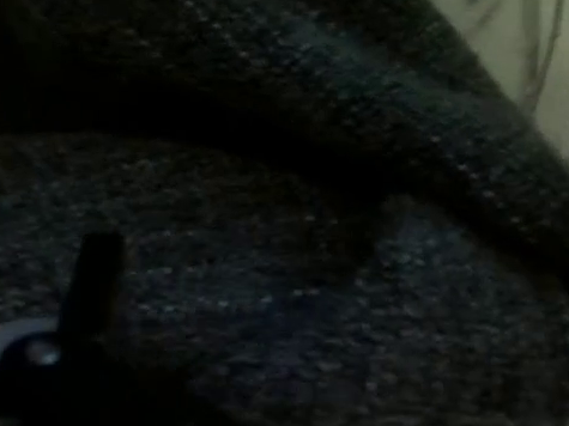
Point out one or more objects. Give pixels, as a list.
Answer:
- dark grey towel (255, 235)

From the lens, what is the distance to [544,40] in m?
0.349

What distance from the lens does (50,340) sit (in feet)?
0.378

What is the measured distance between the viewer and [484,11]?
1.063 feet

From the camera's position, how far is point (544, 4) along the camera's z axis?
346mm

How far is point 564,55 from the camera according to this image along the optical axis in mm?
360
